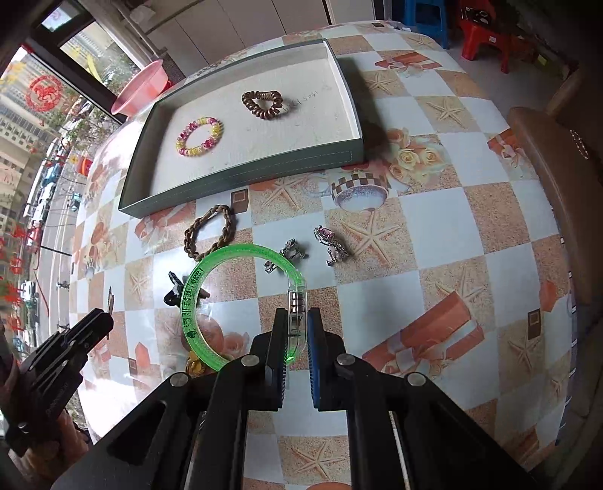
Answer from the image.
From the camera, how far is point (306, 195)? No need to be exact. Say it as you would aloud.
twenty centimetres
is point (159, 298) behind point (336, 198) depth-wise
yes
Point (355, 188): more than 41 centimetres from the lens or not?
no
